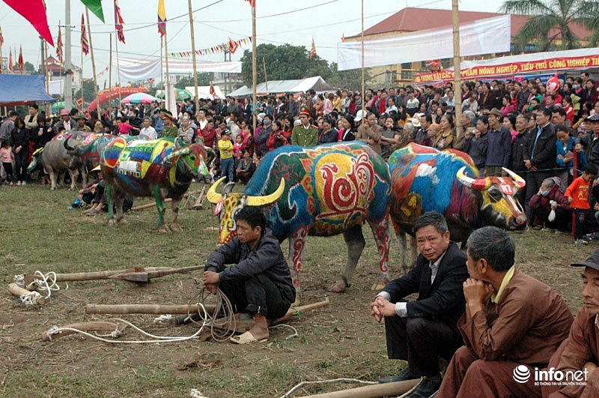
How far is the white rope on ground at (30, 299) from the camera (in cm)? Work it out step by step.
Endpoints: (19, 298), (43, 298)
Physical size ≈ 25.1 cm
Size in pixels = 43 − 19 = 24 px
Focal length ≈ 700 px
Distance = focal length × physical size ÷ size in pixels = 700 × 25.1 ÷ 24 = 732.1 cm
